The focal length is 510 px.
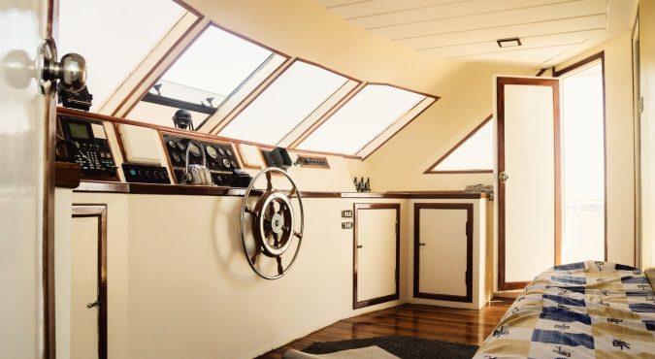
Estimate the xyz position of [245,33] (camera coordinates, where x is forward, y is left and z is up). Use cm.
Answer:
(299, 49, 86)

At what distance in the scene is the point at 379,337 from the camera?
330 centimetres

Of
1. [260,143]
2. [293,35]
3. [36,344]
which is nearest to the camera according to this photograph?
[36,344]

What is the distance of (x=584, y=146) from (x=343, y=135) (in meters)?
2.88

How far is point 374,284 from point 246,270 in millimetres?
1632

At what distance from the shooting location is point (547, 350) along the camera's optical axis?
1.06 m

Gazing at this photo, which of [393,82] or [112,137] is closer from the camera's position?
[112,137]

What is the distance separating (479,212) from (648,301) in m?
2.81

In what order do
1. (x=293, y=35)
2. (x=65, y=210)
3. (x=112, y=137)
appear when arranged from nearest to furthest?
(x=65, y=210) → (x=112, y=137) → (x=293, y=35)

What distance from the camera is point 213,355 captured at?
2.51m

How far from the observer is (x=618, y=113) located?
149 inches

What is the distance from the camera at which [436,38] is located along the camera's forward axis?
3.71m

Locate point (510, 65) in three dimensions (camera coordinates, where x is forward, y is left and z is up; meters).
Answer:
(4.55, -1.65, 1.03)

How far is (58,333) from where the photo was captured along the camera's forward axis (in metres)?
0.81

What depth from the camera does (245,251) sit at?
105 inches

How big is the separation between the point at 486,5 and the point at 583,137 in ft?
11.1

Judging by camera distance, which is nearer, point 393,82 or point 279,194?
point 279,194

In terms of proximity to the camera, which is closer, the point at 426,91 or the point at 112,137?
the point at 112,137

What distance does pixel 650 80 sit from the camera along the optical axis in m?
2.02

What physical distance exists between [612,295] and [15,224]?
173cm

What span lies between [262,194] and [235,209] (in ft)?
0.75

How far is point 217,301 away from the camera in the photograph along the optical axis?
8.36 ft

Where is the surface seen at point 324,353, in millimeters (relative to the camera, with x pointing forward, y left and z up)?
(2869, 17, -989)
